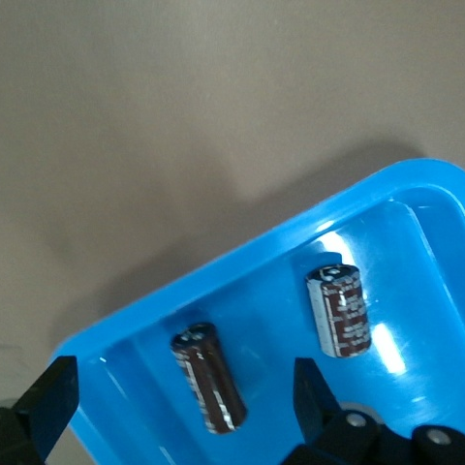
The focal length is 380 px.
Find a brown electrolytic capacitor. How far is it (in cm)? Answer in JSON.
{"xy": [197, 348], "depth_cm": 21.2}
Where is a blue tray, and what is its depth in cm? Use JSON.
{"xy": [416, 227], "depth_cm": 21.7}
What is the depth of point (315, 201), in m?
0.22
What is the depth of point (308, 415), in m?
0.13
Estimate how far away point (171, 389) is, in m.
0.25
